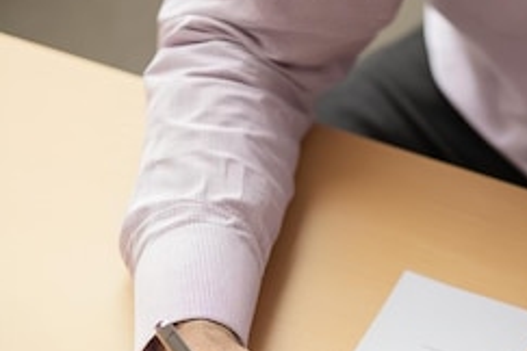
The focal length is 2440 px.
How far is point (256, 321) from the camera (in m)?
1.415
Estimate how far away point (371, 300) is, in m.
1.425
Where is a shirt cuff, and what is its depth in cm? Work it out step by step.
Location: (191, 287)
Endpoints: (135, 341), (243, 241)
Apparent size = √((243 − 135)² + (341 − 241)²) = 147 px
Actual size ≈ 8.4 cm
Distance = focal length × actual size ÷ apparent size = 2440 × 8.4 ÷ 147 = 139.4 cm
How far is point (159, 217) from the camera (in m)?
1.414
